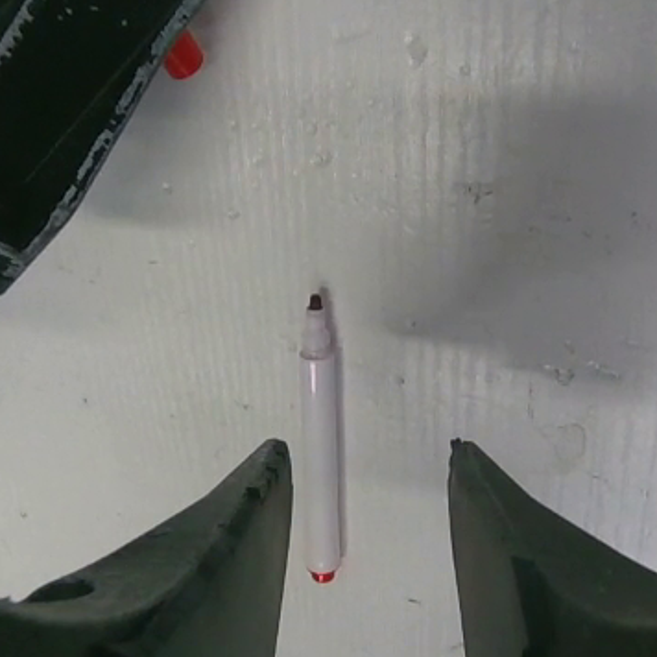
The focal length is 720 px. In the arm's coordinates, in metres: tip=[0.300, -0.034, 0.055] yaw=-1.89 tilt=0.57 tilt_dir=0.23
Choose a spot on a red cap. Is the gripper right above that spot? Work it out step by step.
Red cap: pixel (183, 59)
Spot straight below the gripper: (418, 386)
Gap right in the picture ≈ -0.051 m
Gap up in the picture ≈ 0.076 m
Picture right, in the arm's axes = (cos(yaw), sin(yaw)) = (cos(-1.89), sin(-1.89)) = (-0.314, -0.949)
Picture up, in the arm's axes = (-sin(yaw), cos(yaw)) = (0.949, -0.314)
Move = gap right × picture right + gap up × picture up = -0.051 × (-0.314, -0.949) + 0.076 × (0.949, -0.314) = (0.088, 0.025) m
Goal = tip + move = (0.300, -0.034) + (0.088, 0.025) = (0.388, -0.009) m
Length of the move = √(0.088² + 0.025²) = 0.091 m
Lined up (within 0.02 m)? 0.091 ≥ 0.02, so no
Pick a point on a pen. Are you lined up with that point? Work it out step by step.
Pen: pixel (320, 357)
Spot straight below the gripper: (418, 386)
Gap right in the picture ≈ -0.026 m
Gap up in the picture ≈ 0.005 m
Picture right, in the arm's axes = (cos(yaw), sin(yaw)) = (cos(-1.89), sin(-1.89)) = (-0.314, -0.949)
Picture up, in the arm's axes = (-sin(yaw), cos(yaw)) = (0.949, -0.314)
Move = gap right × picture right + gap up × picture up = -0.026 × (-0.314, -0.949) + 0.005 × (0.949, -0.314) = (0.013, 0.023) m
Goal = tip + move = (0.300, -0.034) + (0.013, 0.023) = (0.313, -0.011) m
Length of the move = √(0.013² + 0.023²) = 0.026 m
Lined up (within 0.02 m)? 0.026 ≥ 0.02, so no
